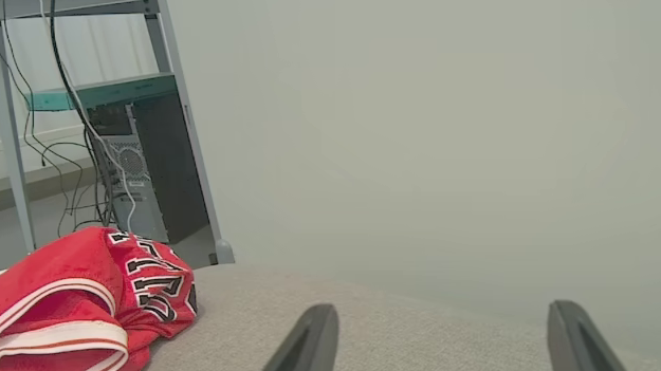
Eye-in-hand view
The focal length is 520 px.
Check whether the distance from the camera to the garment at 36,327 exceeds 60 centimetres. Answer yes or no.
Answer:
no
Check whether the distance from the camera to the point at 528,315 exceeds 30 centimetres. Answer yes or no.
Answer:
yes
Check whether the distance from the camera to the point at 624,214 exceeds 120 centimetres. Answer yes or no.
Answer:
no
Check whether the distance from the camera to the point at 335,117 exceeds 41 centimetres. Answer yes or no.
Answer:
yes
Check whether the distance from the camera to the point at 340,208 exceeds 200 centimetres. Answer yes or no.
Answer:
no
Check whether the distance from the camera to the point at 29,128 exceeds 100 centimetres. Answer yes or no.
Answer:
yes
